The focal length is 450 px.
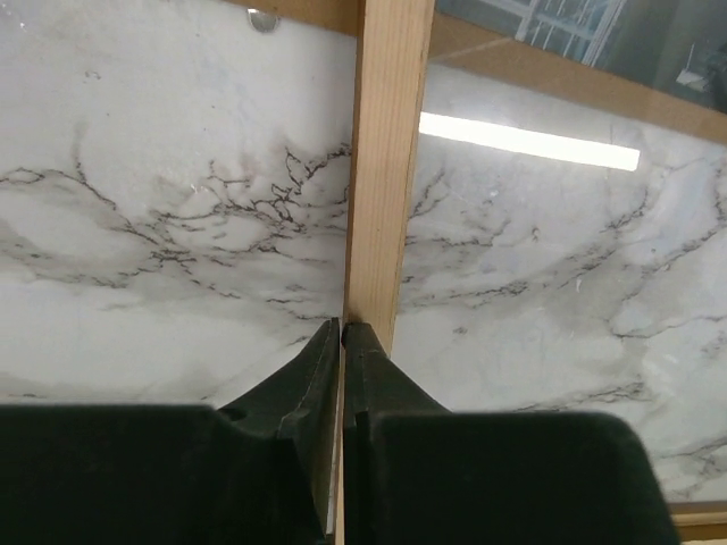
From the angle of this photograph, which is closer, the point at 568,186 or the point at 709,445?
the point at 568,186

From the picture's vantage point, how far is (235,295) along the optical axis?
6.66 inches

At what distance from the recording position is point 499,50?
5.13 inches

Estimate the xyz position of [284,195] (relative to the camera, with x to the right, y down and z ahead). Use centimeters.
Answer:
(-2.8, -2.8, 15.0)

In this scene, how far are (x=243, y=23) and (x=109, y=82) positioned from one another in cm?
4.3

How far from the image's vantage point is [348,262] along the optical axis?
0.475ft

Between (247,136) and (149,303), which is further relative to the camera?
(149,303)

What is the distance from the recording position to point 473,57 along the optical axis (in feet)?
0.429

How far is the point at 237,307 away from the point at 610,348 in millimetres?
165

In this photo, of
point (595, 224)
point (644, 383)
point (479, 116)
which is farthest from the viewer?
point (644, 383)

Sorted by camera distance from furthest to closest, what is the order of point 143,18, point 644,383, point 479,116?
1. point 644,383
2. point 479,116
3. point 143,18

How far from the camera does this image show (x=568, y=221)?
165 millimetres

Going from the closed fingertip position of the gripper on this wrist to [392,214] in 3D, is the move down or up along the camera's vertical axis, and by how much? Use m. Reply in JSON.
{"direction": "up", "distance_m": 0.037}

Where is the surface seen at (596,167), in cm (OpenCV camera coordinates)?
(8.1, -3.9, 15.5)

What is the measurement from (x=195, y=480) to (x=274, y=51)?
0.127m

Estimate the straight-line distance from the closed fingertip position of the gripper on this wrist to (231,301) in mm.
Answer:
51

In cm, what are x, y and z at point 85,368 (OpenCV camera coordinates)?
(-11.6, 3.7, 18.1)

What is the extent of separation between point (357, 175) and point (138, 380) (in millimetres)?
134

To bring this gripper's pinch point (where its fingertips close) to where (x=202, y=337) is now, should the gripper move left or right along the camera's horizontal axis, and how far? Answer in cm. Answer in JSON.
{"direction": "left", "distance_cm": 5.9}

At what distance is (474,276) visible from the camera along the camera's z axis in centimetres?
17.4

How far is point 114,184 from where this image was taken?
0.143 meters

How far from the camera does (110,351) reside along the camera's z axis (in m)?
0.178

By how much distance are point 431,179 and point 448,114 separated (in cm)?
2.2

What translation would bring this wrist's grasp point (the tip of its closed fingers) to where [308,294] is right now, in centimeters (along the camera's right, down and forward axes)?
(-1.6, -1.2, 2.3)

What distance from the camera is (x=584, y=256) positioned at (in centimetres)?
17.4

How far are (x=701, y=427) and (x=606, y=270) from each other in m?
0.133

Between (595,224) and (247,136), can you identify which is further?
(595,224)
